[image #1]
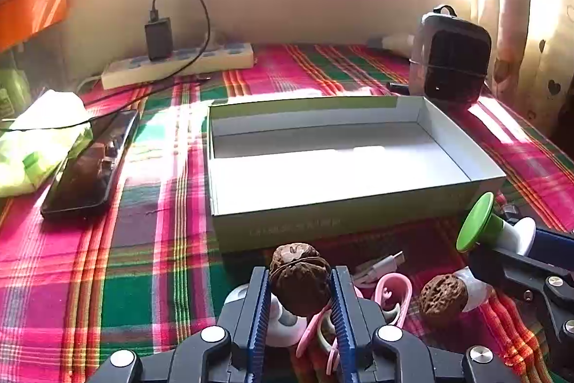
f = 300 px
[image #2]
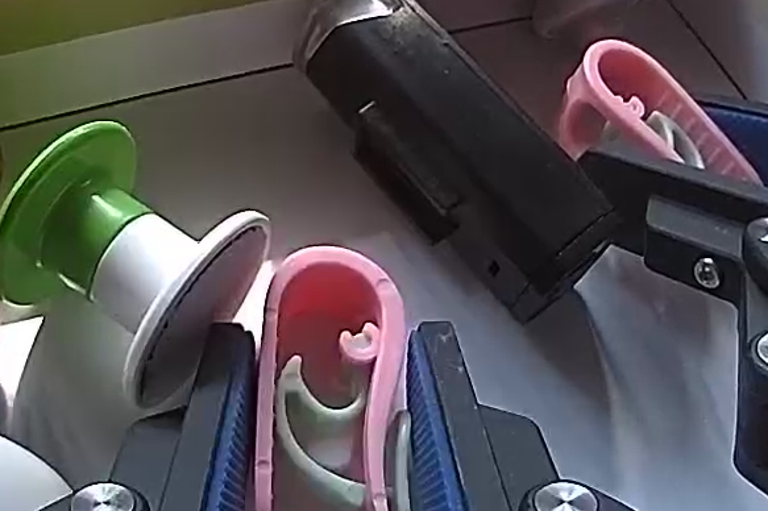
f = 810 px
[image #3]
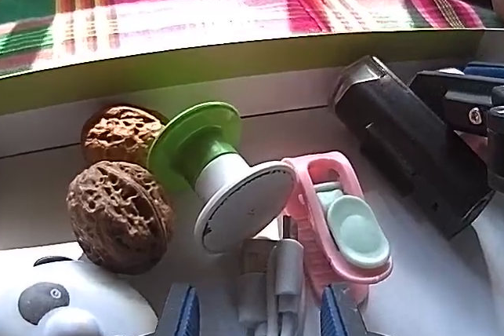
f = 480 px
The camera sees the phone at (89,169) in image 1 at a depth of 244 millimeters.
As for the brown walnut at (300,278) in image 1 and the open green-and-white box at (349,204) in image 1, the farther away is the open green-and-white box.
